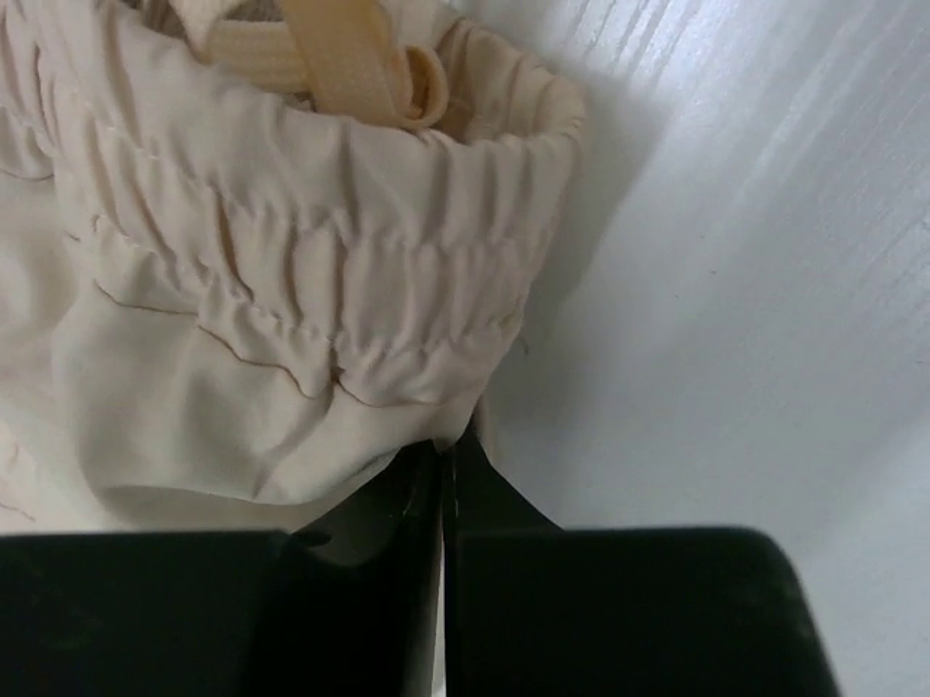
Prompt: The gathered waistband seen at (x=292, y=291) is on the left or the right of the end effector?
Response: left

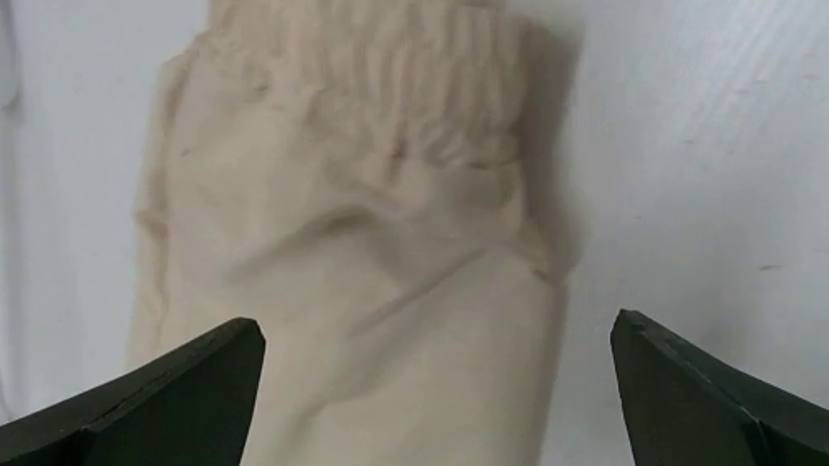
Prompt: The waistband seen at (x=390, y=48) is on the left or the right of the end effector?
Response: left

